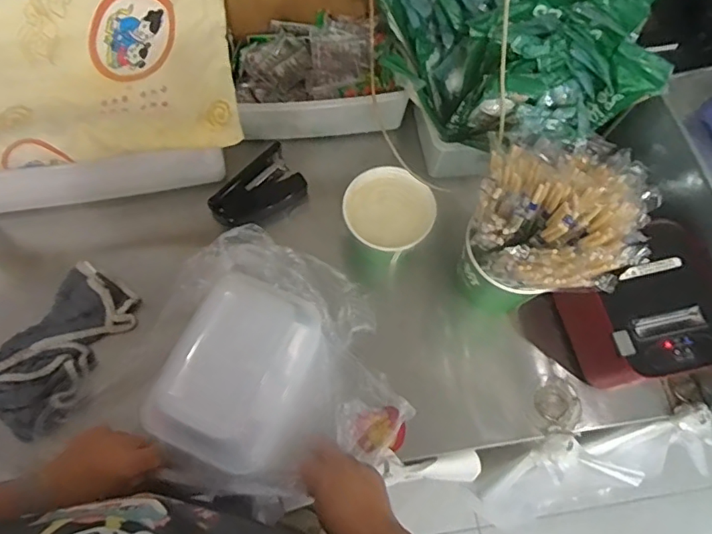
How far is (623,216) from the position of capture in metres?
0.47

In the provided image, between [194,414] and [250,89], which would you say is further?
[250,89]

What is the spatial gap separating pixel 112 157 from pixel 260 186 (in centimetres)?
18.3

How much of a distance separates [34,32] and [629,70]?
0.65m

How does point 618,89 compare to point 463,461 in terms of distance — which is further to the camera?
point 463,461

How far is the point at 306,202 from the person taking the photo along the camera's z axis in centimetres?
67.8

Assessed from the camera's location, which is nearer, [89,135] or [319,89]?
[89,135]

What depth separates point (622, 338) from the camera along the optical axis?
0.53 metres

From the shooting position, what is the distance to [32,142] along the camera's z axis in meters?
0.51

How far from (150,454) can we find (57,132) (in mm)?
346

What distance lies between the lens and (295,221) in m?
0.67

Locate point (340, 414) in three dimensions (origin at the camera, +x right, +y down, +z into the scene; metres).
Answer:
(-0.018, 0.162, 0.565)

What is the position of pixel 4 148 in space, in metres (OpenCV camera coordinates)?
(-0.372, -0.125, 0.517)

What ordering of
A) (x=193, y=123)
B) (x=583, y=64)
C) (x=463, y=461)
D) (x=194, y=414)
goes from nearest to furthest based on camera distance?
1. (x=194, y=414)
2. (x=583, y=64)
3. (x=193, y=123)
4. (x=463, y=461)

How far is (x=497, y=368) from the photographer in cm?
77.0

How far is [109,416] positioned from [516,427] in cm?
45.4

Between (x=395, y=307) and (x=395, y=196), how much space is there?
0.532 ft

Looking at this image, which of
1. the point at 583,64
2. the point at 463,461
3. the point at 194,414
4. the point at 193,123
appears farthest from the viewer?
the point at 463,461

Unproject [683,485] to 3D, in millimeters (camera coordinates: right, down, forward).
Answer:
(757, 510, 1267)

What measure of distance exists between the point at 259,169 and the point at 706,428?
1.967 feet

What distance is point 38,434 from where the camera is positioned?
0.54 m

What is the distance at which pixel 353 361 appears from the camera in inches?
22.83

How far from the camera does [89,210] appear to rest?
66.7 centimetres
